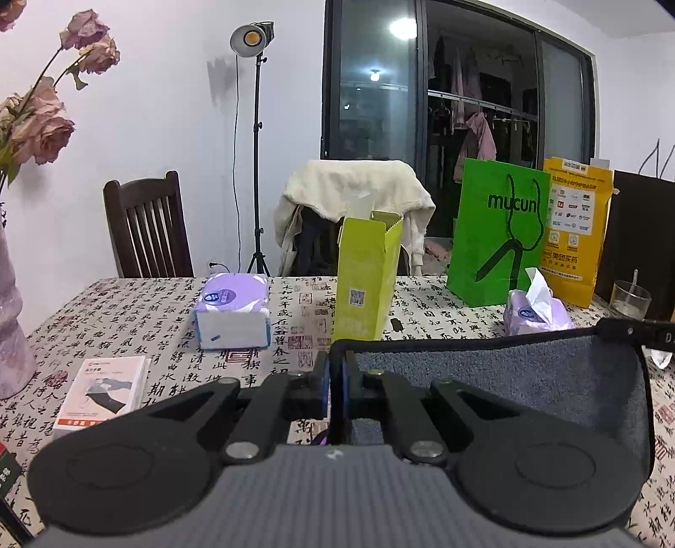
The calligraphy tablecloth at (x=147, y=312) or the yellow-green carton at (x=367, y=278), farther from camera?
calligraphy tablecloth
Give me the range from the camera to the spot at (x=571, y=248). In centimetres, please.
52.1
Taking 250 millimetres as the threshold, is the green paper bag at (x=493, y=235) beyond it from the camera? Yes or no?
yes
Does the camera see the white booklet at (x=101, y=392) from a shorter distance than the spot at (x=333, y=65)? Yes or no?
yes
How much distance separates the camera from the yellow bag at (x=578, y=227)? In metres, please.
0.504
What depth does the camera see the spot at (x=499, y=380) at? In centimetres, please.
17.9
